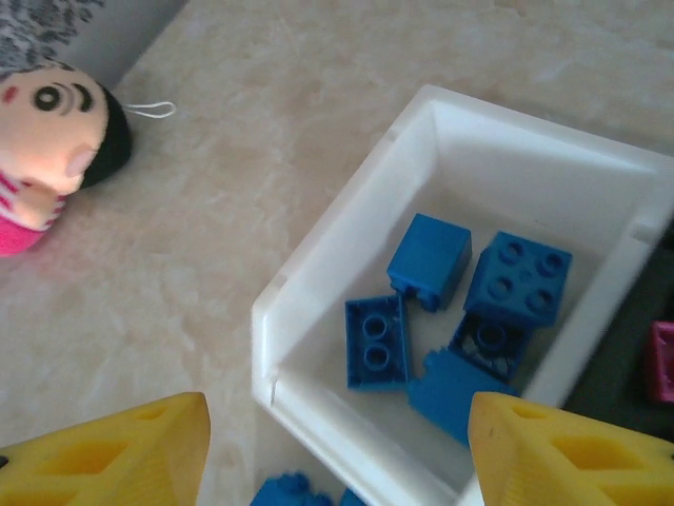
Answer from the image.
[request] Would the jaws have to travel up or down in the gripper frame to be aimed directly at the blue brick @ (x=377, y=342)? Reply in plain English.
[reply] For pointing at the blue brick @ (x=377, y=342), the required vertical shift in the end effector's frame is down.
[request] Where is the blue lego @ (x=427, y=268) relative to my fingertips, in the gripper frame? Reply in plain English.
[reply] The TCP reaches the blue lego @ (x=427, y=268) after a tool-frame translation of 4.7 cm to the right, 2.7 cm down and 12.3 cm forward.
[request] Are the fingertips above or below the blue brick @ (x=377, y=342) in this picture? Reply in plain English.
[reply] The fingertips appear below the blue brick @ (x=377, y=342) in the picture.
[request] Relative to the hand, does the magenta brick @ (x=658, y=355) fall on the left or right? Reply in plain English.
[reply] Going by the photo, right.
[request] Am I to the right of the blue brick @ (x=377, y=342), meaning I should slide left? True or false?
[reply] false
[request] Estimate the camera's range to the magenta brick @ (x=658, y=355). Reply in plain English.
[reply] About 17.4 cm.
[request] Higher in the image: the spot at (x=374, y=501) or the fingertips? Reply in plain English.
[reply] The fingertips are higher in the image.
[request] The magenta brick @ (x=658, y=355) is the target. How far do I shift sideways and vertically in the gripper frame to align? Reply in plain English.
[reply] Go 13.6 cm to the right and 4.1 cm down.
